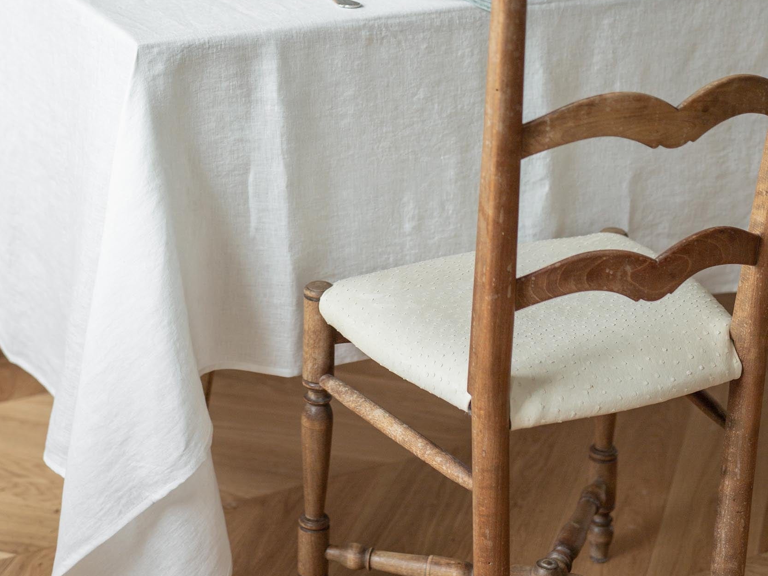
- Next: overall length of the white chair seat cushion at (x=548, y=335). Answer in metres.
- 0.47 m
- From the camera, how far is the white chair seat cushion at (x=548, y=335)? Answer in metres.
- 2.35 m
